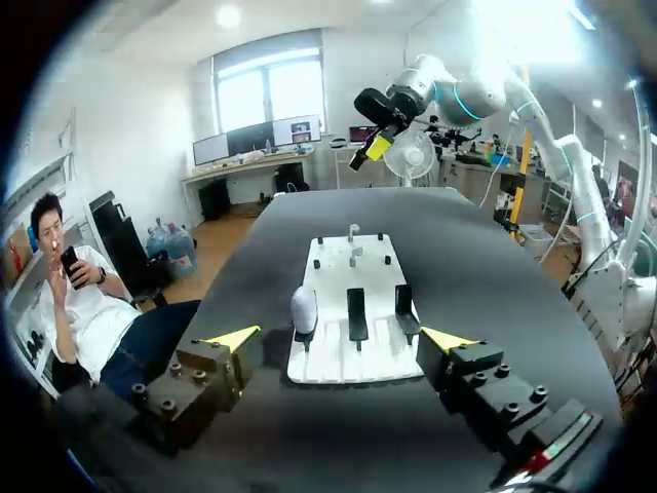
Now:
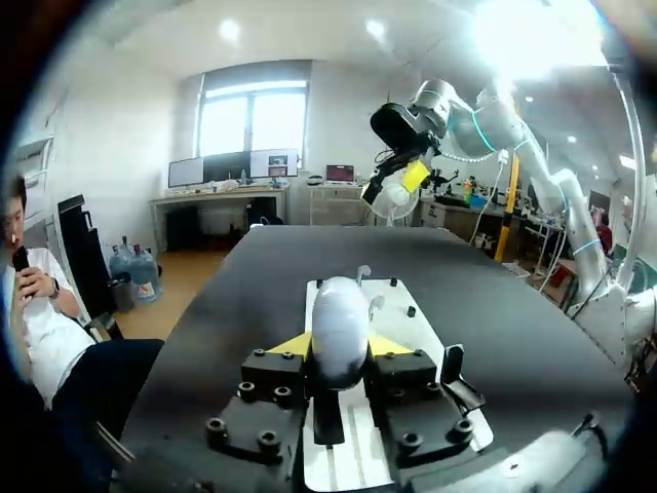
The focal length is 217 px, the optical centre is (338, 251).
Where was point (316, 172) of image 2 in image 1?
[339, 134]
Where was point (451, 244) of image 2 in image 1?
[450, 203]
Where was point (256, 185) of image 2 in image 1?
[281, 153]
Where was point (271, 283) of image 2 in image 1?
[287, 242]
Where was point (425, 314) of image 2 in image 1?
[400, 262]
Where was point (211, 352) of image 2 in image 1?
[240, 292]
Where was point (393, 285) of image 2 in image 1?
[380, 239]
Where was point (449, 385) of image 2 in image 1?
[396, 316]
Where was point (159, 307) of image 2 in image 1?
[198, 275]
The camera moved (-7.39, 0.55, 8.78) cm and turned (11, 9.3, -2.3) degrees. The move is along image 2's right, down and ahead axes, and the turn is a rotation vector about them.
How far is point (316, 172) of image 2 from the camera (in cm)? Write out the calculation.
In image 1: (339, 134)
Lens distortion: too large to triangulate
Depth by eye ~ 260.3 cm
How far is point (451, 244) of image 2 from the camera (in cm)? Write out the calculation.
In image 1: (450, 203)
Lens distortion: too large to triangulate
Depth by eye ~ 57.6 cm
